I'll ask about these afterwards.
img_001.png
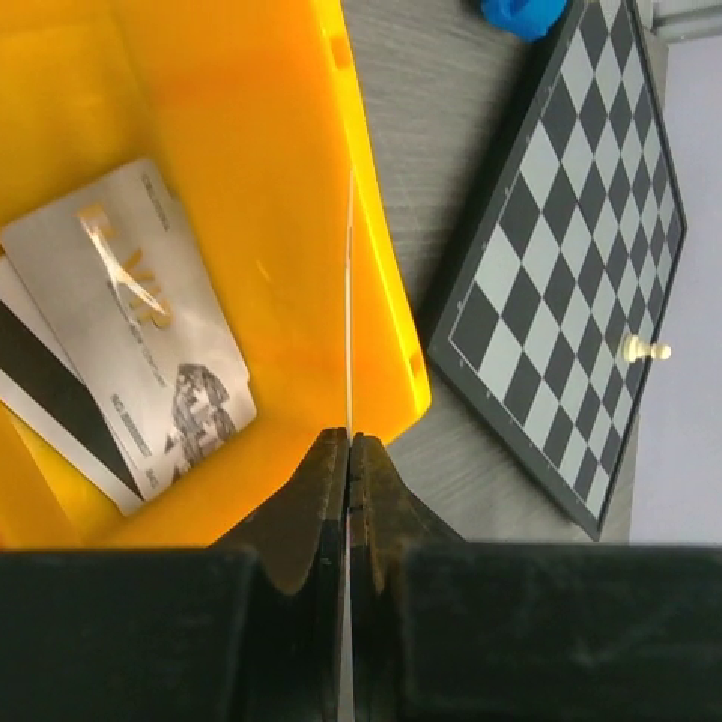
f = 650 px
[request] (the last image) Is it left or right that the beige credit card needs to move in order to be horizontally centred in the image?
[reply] right
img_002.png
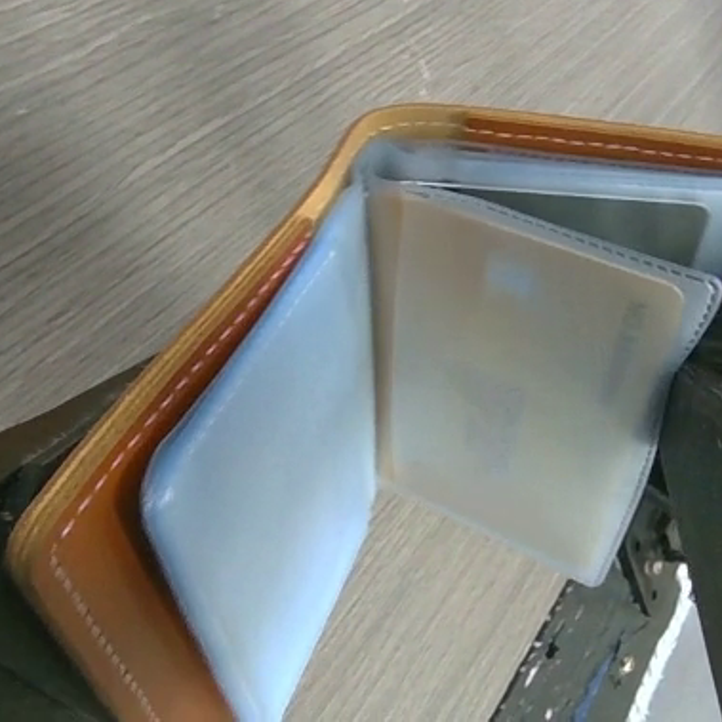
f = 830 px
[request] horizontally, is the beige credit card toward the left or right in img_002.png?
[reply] right
